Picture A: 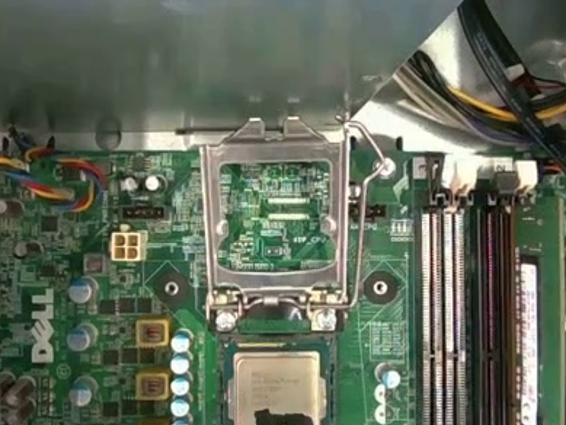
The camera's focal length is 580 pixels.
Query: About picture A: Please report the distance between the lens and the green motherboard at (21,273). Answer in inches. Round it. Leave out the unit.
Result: 8
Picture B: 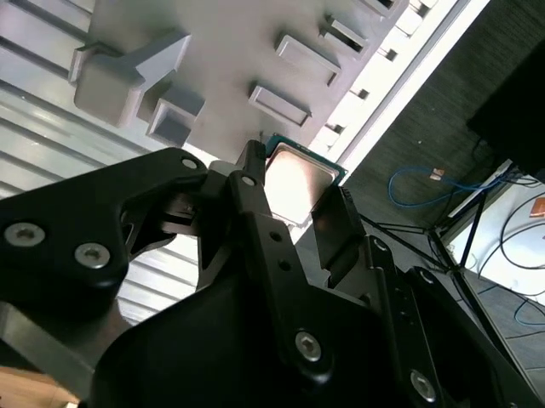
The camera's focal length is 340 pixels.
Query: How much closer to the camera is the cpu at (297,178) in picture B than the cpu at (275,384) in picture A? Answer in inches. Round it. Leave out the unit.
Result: 2
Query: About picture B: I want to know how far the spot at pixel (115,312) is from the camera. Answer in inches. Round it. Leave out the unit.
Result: 3
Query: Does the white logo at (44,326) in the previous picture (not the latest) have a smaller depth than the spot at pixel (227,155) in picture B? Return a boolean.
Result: true
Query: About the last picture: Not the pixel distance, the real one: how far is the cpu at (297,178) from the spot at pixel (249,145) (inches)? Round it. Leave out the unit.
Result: 1
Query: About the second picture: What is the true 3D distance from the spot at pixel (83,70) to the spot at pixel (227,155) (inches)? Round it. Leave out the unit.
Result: 7
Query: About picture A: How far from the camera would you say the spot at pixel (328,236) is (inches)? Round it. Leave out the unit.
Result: 8
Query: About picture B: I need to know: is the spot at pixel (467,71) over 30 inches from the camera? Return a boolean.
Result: true
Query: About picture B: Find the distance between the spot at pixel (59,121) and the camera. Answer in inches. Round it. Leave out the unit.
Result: 13
